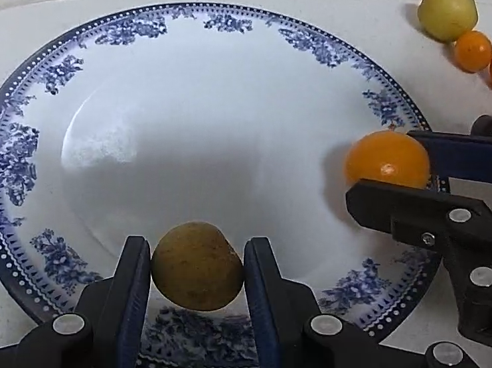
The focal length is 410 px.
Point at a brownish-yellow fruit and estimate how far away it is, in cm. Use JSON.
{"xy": [198, 265], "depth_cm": 11.2}
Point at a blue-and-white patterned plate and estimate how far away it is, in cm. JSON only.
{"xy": [16, 159], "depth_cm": 16.2}
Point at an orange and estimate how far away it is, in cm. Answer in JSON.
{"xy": [388, 158], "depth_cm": 13.8}
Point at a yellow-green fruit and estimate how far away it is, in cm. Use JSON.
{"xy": [447, 10], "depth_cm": 24.8}
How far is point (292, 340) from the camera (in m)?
0.079
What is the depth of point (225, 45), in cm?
23.1
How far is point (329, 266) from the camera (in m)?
0.142
